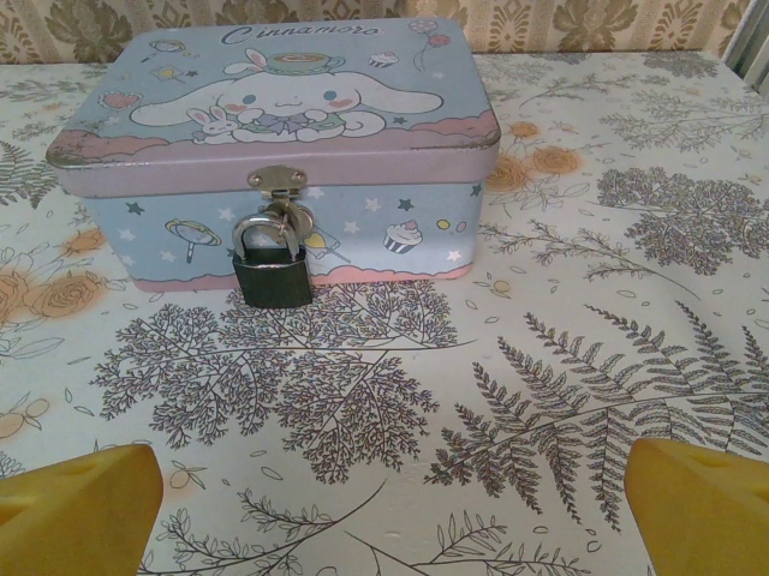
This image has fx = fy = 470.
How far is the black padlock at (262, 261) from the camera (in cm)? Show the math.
True span ≈ 3.1 cm
Opposite edges: (233, 266), (306, 255)
Span in the image = √((306 - 233)² + (266 - 255)²) = 74 px
Depth = focal length · true span / span in the image = 470 · 3.1 / 74 = 19.7 cm
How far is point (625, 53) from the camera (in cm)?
39.9
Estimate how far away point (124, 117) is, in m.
0.19
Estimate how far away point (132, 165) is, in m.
0.17
